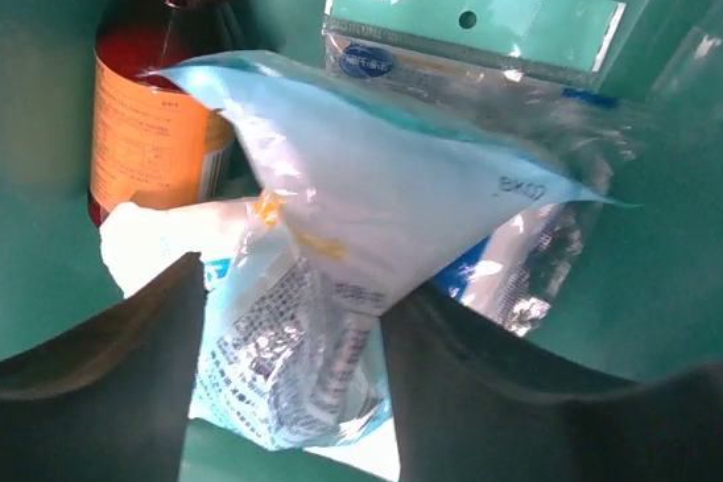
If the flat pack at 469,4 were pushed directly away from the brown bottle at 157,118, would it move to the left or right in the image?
Right.
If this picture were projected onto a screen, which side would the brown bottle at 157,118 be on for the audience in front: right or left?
Left.
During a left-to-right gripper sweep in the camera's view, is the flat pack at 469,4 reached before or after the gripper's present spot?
After.
